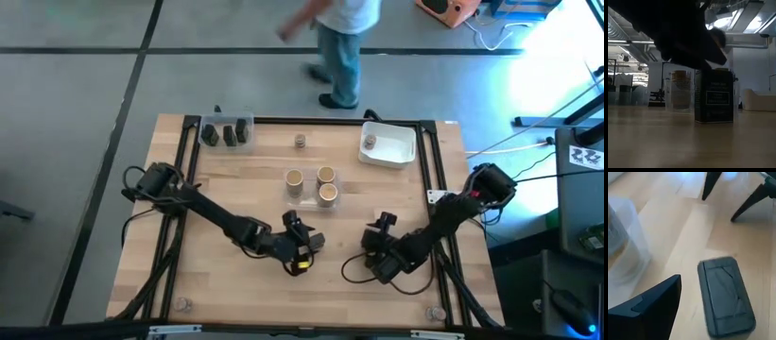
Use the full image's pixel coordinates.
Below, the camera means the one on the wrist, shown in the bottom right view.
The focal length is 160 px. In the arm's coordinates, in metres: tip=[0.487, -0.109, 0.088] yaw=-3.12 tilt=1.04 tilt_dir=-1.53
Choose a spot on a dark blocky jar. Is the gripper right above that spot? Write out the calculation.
Dark blocky jar: pixel (724, 295)
Spot straight below the gripper: (724, 285)
Error right in the picture ~ -0.001 m
Error up in the picture ~ -0.008 m
Picture right, in the arm's axes = (cos(yaw), sin(yaw)) = (cos(-3.12), sin(-3.12)) = (-1.000, -0.022)
Picture up, in the arm's axes = (-sin(yaw), cos(yaw)) = (0.022, -1.000)
Move = error right * picture right + error up * picture up = -0.001 * (-1.000, -0.022) + (-0.008) * (0.022, -1.000) = (0.001, 0.008) m
Goal = tip + move = (0.487, -0.109) + (0.001, 0.008) = (0.488, -0.101) m
Length of the move = sqrt(0.001**2 + 0.008**2) = 0.008 m
Lined up (within 0.02 m)? 0.008 < 0.02, so yes
